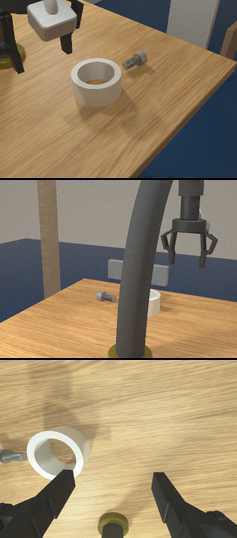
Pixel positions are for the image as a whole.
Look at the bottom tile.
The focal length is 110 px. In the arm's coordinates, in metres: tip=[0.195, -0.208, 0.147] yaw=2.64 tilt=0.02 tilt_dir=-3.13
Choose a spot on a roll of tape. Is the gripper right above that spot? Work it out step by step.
Roll of tape: pixel (46, 456)
Spot straight below the gripper: (117, 437)
Offset right in the picture ~ -0.148 m
Offset up in the picture ~ -0.036 m
Picture right, in the arm's axes = (cos(yaw), sin(yaw)) = (cos(2.64), sin(2.64)) = (-0.877, 0.481)
Picture up, in the arm's axes = (-sin(yaw), cos(yaw)) = (-0.481, -0.877)
Move = offset right * picture right + offset up * picture up = -0.148 * (-0.877, 0.481) + (-0.036) * (-0.481, -0.877) = (0.147, -0.040) m
New position = tip + move = (0.195, -0.208) + (0.147, -0.040) = (0.342, -0.248) m
Distance to move = sqrt(0.147**2 + (-0.040)**2) = 0.152 m
Lined up (within 0.02 m)? 0.152 >= 0.02, so no
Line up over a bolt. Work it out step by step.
Bolt: pixel (11, 456)
Spot straight below the gripper: (117, 437)
Offset right in the picture ~ -0.218 m
Offset up in the picture ~ -0.036 m
Picture right, in the arm's axes = (cos(yaw), sin(yaw)) = (cos(2.64), sin(2.64)) = (-0.877, 0.481)
Picture up, in the arm's axes = (-sin(yaw), cos(yaw)) = (-0.481, -0.877)
Move = offset right * picture right + offset up * picture up = -0.218 * (-0.877, 0.481) + (-0.036) * (-0.481, -0.877) = (0.209, -0.073) m
New position = tip + move = (0.195, -0.208) + (0.209, -0.073) = (0.404, -0.281) m
Distance to move = sqrt(0.209**2 + (-0.073)**2) = 0.221 m
Lined up already (within 0.02 m)? 0.221 >= 0.02, so no
